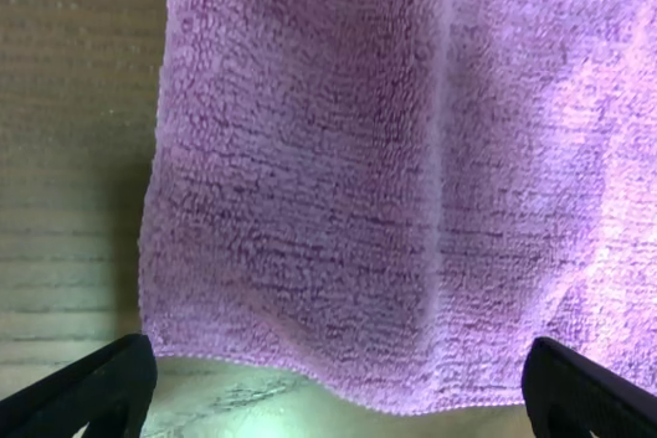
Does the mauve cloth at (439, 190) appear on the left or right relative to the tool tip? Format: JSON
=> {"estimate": "right"}
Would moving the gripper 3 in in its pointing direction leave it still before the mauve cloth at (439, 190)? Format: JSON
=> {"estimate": false}
